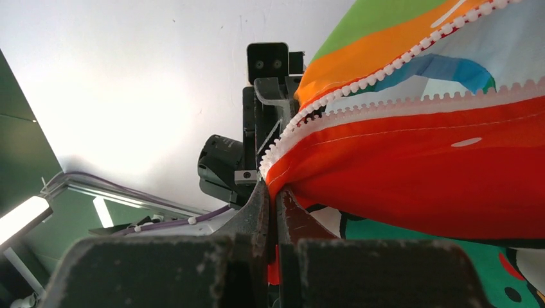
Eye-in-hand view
[INFO] the point at (x=407, y=36) compared to the point at (x=122, y=56), nearer: point at (x=407, y=36)
[INFO] the point at (x=22, y=162) vs the point at (x=342, y=199) farther: point at (x=22, y=162)
[INFO] camera depth of the red hem at pixel (x=411, y=174) (mm): 129
[INFO] range the point at (x=342, y=199) to the point at (x=122, y=56) (mm): 620
[INFO] the point at (x=458, y=291) camera range (mm): 30
[INFO] more distant of the point at (x=338, y=152) / the point at (x=21, y=215): point at (x=21, y=215)
